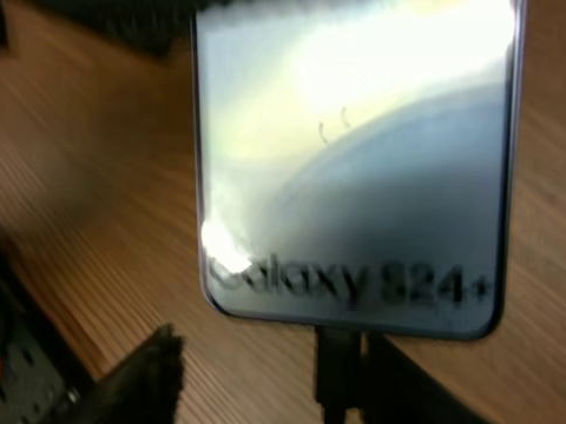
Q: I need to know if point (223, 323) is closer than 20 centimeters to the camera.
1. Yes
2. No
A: 2.
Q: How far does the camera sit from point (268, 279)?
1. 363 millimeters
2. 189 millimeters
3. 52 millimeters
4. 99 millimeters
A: 4.
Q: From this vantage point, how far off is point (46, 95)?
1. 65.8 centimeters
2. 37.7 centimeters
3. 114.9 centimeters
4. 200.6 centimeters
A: 2.
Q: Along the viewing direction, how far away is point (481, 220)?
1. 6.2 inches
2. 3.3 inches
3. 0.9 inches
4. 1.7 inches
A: 2.
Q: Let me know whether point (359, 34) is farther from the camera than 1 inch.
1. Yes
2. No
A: 1.
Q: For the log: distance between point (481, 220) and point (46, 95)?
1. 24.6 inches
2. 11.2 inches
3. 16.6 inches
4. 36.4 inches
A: 3.
